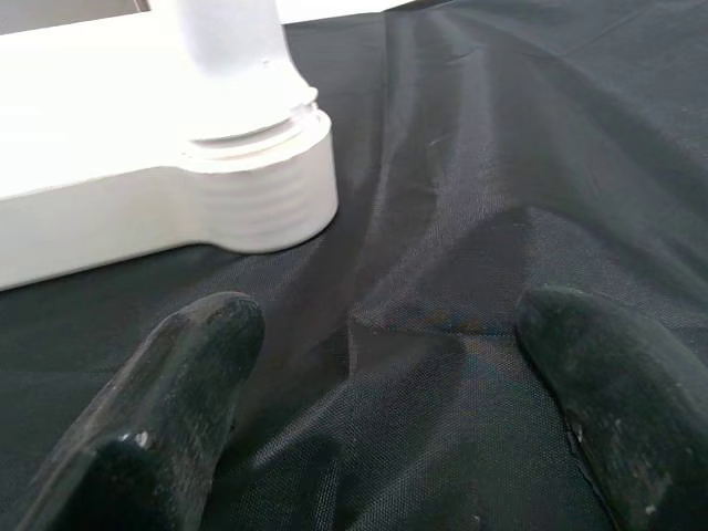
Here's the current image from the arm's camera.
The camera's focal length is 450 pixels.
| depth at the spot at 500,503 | 0.077m |
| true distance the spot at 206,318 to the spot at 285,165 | 0.063m |
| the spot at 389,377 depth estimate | 0.095m |
